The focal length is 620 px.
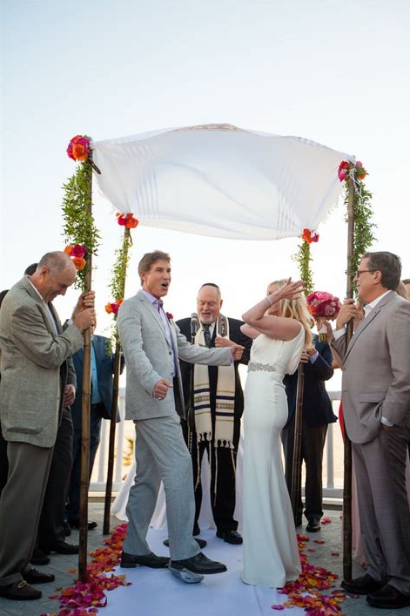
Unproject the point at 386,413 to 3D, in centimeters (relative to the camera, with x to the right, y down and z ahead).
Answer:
(115, 67, 393)

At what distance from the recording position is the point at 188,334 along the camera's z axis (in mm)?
5895

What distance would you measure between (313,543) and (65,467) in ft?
7.53

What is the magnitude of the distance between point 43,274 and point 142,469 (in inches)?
64.6

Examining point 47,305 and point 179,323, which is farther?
point 179,323

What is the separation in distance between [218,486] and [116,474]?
2.96m

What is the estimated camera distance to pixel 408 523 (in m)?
4.00

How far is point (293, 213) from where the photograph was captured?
5.97m

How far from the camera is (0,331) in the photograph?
164 inches

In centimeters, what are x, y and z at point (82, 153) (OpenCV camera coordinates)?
(-95, -119, 477)

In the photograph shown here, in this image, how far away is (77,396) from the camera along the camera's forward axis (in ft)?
20.2

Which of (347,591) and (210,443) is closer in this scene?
(347,591)

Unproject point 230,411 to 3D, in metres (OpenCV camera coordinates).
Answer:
(0.23, 0.95, 5.67)

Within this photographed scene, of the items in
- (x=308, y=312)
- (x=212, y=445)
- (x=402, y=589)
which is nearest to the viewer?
(x=402, y=589)

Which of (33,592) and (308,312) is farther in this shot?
(308,312)

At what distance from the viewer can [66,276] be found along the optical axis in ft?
13.9

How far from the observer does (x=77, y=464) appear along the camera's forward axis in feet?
20.3

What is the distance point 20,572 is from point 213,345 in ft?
8.47

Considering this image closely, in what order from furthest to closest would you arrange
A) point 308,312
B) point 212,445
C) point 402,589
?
point 212,445
point 308,312
point 402,589

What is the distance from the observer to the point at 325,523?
628cm

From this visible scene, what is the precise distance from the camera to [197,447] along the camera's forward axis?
562 centimetres

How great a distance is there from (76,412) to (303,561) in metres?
2.63

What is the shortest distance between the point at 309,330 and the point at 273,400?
2.01 feet
